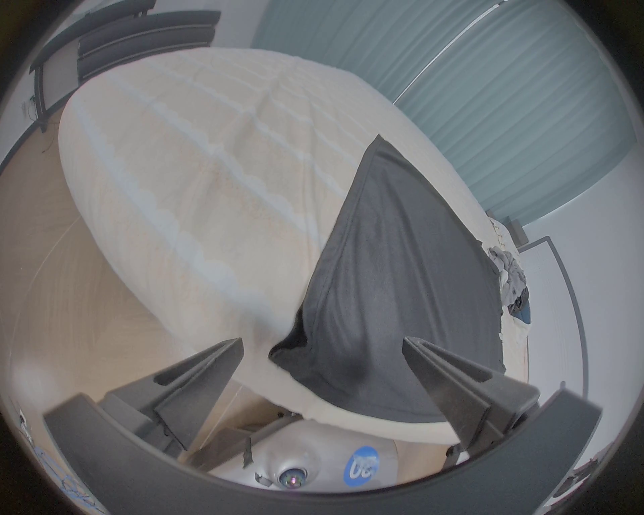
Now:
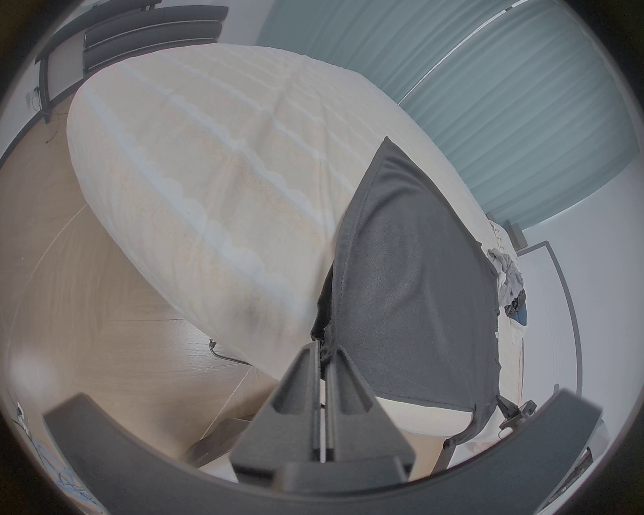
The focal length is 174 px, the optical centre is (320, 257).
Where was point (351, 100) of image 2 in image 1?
[342, 100]
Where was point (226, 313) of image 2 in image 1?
[200, 329]
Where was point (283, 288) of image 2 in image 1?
[259, 302]
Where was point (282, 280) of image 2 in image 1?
[257, 293]
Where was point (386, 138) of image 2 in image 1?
[379, 136]
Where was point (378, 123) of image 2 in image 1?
[370, 121]
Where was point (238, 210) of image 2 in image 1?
[212, 219]
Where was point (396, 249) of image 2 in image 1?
[389, 253]
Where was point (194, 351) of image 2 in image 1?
hidden
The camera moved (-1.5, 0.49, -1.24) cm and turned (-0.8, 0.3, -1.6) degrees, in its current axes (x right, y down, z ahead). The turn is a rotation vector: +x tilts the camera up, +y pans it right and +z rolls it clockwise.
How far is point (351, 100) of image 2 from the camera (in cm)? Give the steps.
Same point in image 1: (342, 100)
Lens distortion: too large to triangulate
Depth ~ 35.5 cm
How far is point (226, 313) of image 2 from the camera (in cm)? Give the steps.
Same point in image 1: (200, 329)
Lens distortion: too large to triangulate
Depth ~ 10.5 cm
